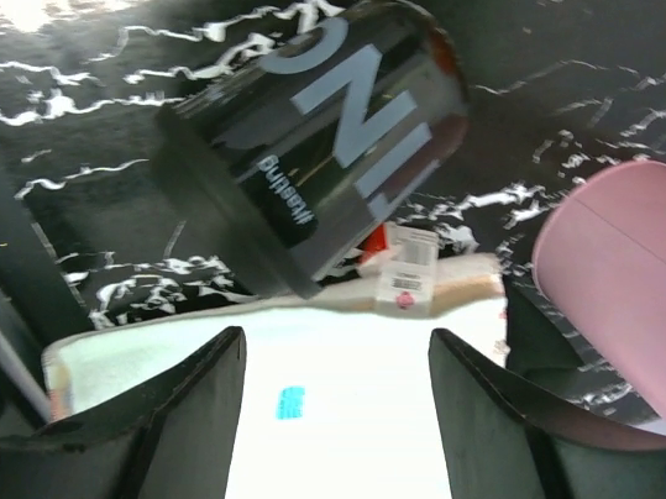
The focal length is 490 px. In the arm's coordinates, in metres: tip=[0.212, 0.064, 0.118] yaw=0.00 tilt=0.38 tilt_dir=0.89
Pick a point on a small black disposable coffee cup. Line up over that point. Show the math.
Small black disposable coffee cup: at (286, 161)
Going straight down, the gripper lands at: (283, 192)
Offset right in the picture: about -0.009 m
Offset up in the picture: about 0.048 m
Picture right, in the arm's axes = (cos(yaw), sin(yaw)) = (cos(0.00), sin(0.00)) = (1.000, 0.000)
Picture up, in the arm's axes = (-sin(yaw), cos(yaw)) = (0.000, 1.000)
Move = offset right * picture right + offset up * picture up = -0.009 * (1.000, 0.000) + 0.048 * (0.000, 1.000) = (-0.009, 0.048) m
New position = tip + move = (0.212, 0.064) + (-0.009, 0.048) = (0.203, 0.112) m
Length of the move = sqrt((-0.009)^2 + 0.048^2) = 0.049 m
Lined up to begin with (within 0.02 m)? 0.049 >= 0.02, so no
